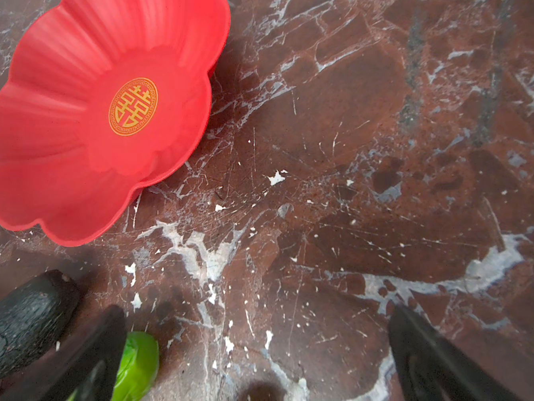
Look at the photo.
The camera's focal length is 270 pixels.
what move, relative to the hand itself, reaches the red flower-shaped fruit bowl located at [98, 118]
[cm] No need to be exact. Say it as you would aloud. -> sixteen centimetres to the left, zero centimetres up and twenty-one centimetres forward
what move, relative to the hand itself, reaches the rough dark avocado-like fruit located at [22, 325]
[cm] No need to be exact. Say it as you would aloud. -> sixteen centimetres to the left, nine centimetres down and six centimetres forward
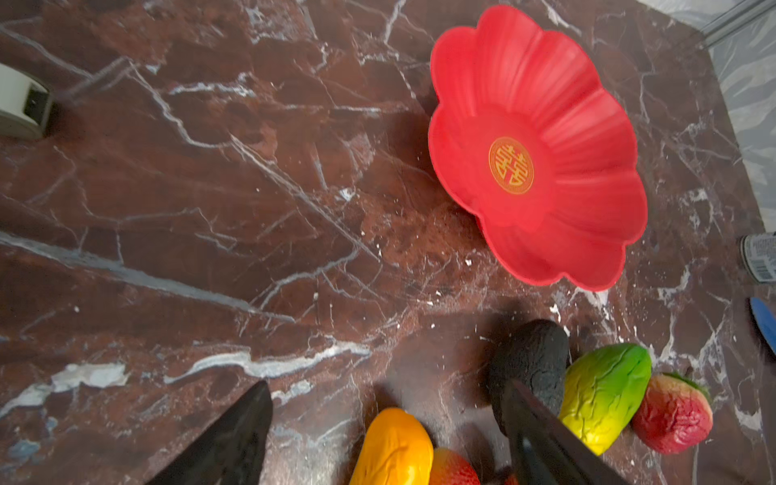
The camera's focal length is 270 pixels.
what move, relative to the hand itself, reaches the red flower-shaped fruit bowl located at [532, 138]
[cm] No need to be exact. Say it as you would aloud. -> seventeen centimetres to the right, five centimetres up and twenty-six centimetres forward
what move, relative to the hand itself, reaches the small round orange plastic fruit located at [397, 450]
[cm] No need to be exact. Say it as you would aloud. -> one centimetre to the right, nine centimetres down and three centimetres forward
